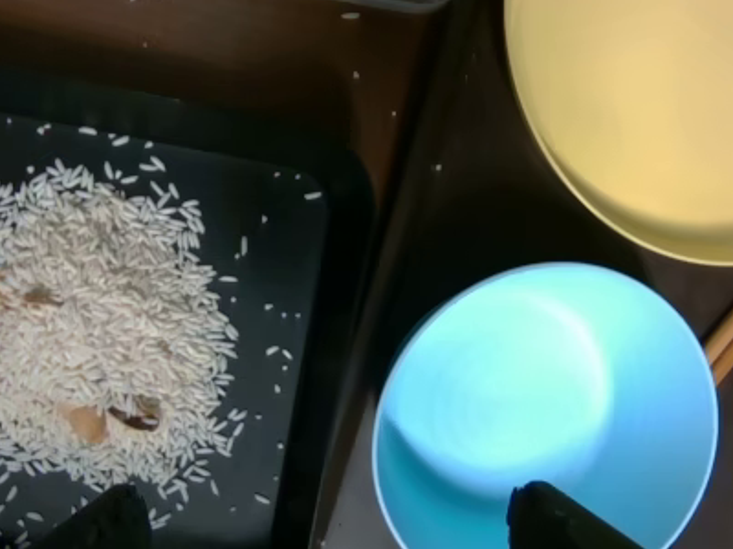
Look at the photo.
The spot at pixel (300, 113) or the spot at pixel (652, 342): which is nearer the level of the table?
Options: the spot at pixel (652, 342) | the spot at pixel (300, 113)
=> the spot at pixel (300, 113)
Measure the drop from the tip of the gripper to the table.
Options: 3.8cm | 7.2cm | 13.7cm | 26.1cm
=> 13.7cm
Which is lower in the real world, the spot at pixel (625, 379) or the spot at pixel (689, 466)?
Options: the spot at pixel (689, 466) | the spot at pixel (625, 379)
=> the spot at pixel (625, 379)
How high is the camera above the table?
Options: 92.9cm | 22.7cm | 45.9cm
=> 22.7cm
